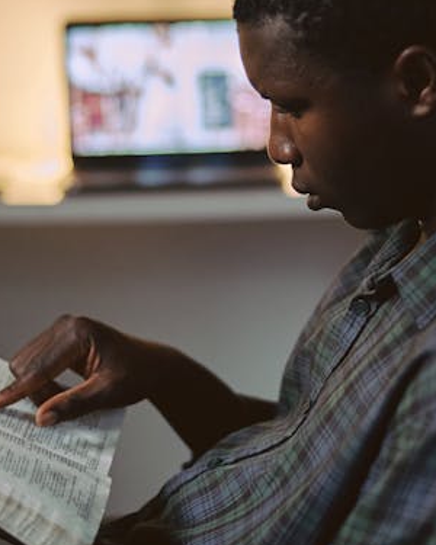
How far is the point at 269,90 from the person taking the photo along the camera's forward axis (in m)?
0.90

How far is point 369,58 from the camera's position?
0.84 metres

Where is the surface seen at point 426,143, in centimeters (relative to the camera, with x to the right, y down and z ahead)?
(16, -10, 86)

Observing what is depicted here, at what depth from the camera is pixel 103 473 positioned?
1014mm

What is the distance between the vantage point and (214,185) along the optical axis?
1.81 m

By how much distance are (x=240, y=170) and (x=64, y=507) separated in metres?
1.04

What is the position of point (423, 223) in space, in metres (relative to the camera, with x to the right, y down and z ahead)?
(0.17, -0.04, 0.96)

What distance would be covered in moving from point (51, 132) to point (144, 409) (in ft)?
1.83

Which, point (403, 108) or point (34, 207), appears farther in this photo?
point (34, 207)

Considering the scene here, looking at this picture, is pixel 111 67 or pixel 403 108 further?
pixel 111 67

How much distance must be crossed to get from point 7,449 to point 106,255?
115 centimetres

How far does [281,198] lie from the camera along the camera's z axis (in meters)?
1.78

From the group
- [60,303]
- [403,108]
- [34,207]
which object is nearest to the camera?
[403,108]

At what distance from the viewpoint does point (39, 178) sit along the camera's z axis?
6.41 ft

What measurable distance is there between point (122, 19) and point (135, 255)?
45 centimetres

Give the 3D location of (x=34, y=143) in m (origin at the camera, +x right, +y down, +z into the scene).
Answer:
(-0.34, -0.24, 2.12)

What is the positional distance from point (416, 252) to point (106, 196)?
3.07 ft

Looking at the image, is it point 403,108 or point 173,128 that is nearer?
point 403,108

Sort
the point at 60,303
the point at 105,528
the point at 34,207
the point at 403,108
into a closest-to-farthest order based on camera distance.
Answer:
the point at 403,108 < the point at 105,528 < the point at 34,207 < the point at 60,303

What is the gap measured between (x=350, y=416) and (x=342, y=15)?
0.32m

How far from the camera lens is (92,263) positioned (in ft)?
7.03

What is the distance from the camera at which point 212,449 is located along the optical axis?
1.17m

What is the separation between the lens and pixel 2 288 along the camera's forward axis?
2.15 meters
